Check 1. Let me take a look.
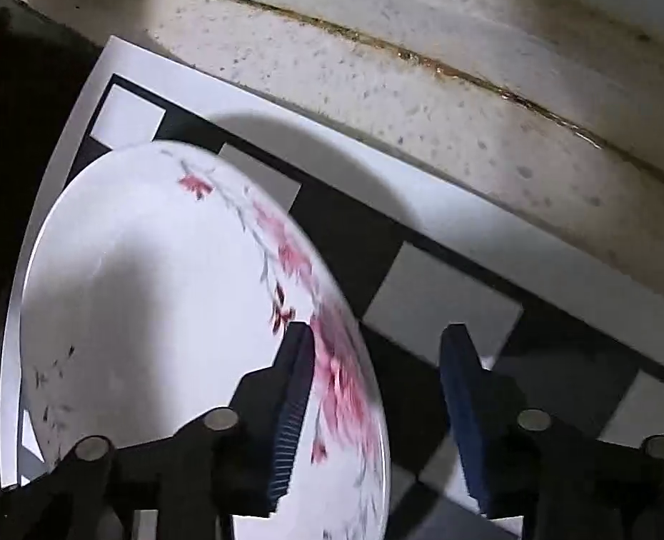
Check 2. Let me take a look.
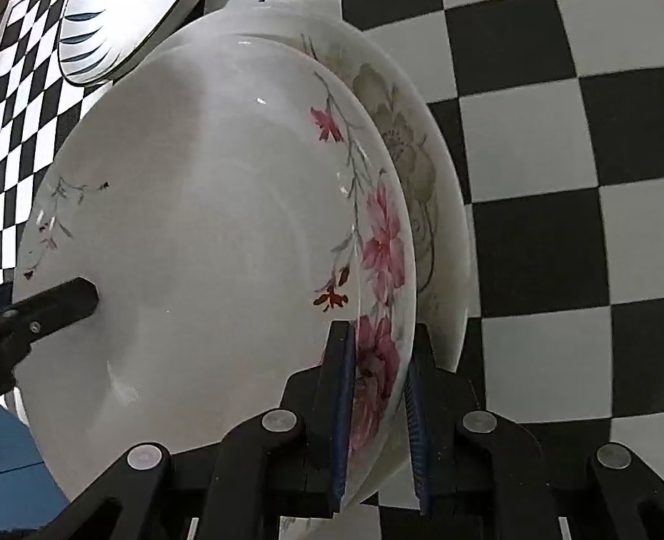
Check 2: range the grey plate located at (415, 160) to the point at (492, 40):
2.5 inches
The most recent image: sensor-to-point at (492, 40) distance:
5.3 inches
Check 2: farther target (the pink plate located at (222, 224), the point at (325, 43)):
the pink plate located at (222, 224)
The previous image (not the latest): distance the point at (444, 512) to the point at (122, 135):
8.3 inches
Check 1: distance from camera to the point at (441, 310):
5.2 inches
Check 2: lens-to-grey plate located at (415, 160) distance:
4.6 inches
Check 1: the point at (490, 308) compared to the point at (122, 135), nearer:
the point at (490, 308)
